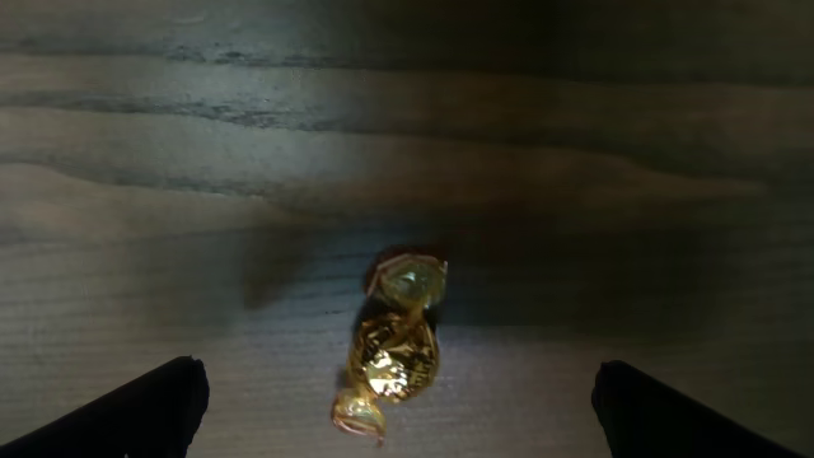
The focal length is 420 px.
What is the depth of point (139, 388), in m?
0.07
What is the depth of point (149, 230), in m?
0.10
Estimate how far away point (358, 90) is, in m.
0.09
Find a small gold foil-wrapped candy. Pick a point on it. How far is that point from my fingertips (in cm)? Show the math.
Where the fingertips would meet: pixel (406, 361), depth ≈ 9.9 cm
Small gold foil-wrapped candy: pixel (396, 350), depth ≈ 10.2 cm
Forward = object depth - fingertip depth = 10.2 - 9.9 = 0.3 cm
Right of the fingertips ≈ -0.2 cm
Down from the fingertips ≈ -0.2 cm
Straight-line distance = √(forward² + right² + down²) = √(0.3² + (-0.2)² + (-0.2)²) = 0.4 cm
